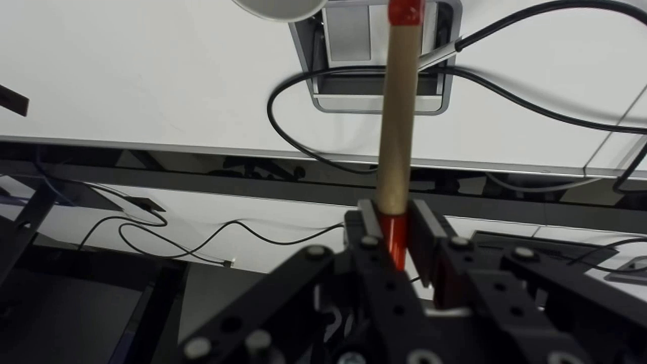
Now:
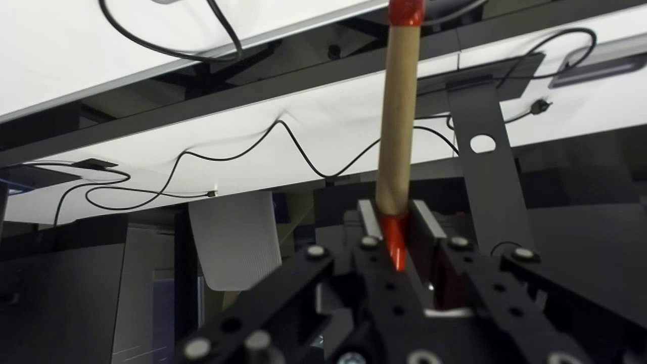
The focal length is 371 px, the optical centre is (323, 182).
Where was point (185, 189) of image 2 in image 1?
[210, 253]
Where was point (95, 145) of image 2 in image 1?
[162, 190]
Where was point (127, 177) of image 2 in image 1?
[164, 223]
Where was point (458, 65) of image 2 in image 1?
[533, 234]
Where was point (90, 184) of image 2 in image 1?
[126, 219]
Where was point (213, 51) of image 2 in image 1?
[332, 155]
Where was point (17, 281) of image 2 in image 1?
[15, 294]
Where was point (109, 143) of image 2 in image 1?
[176, 192]
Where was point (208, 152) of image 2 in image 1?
[257, 229]
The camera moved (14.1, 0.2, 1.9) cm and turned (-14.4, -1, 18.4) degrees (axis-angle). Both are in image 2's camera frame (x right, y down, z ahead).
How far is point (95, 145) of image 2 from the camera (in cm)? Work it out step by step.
Match in image 1: (162, 190)
Lens distortion: small
With the camera's turn undone = (162, 190) rotated by (14.4, 1, -18.4) degrees = (164, 148)
Parallax in x = 164 − 95 = 69 px
Pixels from centre = 164 − 323 = -159 px
Depth = (focal length × move right − pixels from centre × move ahead) / parallax = (371 × 14.1 − (-159) × 1.9) / 69 = (5231.1 − (-302.1)) / 69 = 5533.2 / 69 = 80.2 cm
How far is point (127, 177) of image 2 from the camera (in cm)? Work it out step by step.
Match in image 1: (164, 223)
Lens distortion: small
With the camera's turn undone = (164, 223) rotated by (14.4, 1, -18.4) degrees = (179, 177)
Parallax in x = 179 − 127 = 52 px
Pixels from centre = 179 − 323 = -144 px
Depth = (focal length × move right − pixels from centre × move ahead) / parallax = (371 × 14.1 − (-144) × 1.9) / 52 = (5231.1 − (-273.6)) / 52 = 5504.7 / 52 = 105.9 cm
